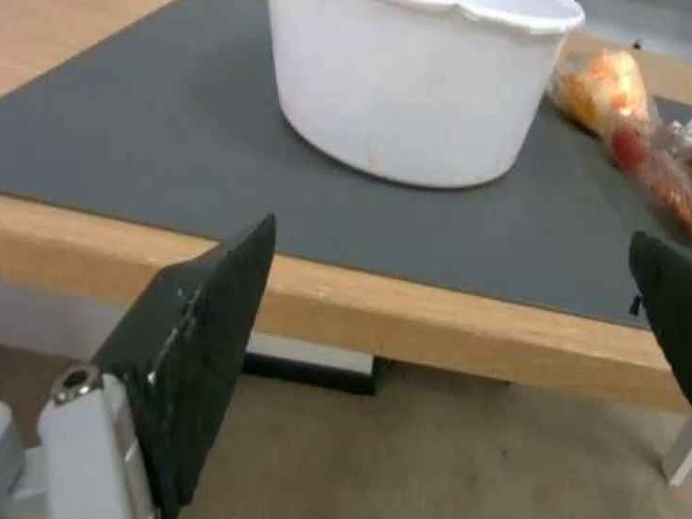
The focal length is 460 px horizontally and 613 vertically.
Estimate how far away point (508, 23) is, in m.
0.251
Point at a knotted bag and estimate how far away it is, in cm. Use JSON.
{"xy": [606, 86], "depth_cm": 42.8}
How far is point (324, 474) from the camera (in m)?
1.078
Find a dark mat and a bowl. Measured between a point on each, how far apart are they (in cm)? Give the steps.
Dark mat: at (150, 139), depth ≈ 28.6 cm
Bowl: at (416, 63), depth ≈ 26.0 cm
Gap in the image plane ≈ 16.8 cm
Depth gap = 28.6 − 26.0 = 2.6 cm
Straight-line distance = √(gap in the image plane² + depth gap²) = √(16.8² + 2.6²) = 17.0 cm
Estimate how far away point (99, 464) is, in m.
0.064
